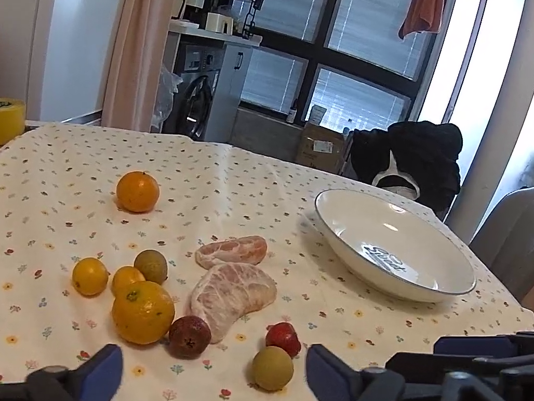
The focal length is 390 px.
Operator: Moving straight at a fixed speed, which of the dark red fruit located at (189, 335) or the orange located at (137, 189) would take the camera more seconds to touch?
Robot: the orange
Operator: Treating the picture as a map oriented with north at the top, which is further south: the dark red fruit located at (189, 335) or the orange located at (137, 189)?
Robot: the dark red fruit
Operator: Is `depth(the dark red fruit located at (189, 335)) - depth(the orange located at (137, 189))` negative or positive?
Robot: negative
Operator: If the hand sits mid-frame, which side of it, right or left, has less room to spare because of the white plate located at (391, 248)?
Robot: right
